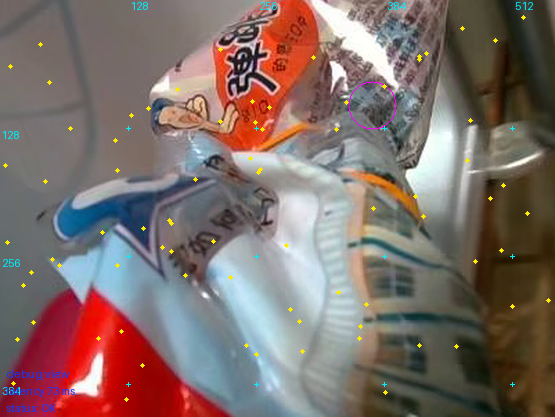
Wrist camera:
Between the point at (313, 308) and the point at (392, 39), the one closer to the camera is the point at (313, 308).
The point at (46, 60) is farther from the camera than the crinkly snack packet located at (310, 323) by 221 millimeters.
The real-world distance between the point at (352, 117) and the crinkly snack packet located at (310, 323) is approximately 51 millimeters.
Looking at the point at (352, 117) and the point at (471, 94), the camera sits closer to the point at (352, 117).
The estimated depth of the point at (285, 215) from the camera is 69 millimeters.
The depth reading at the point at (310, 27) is 108 millimeters.
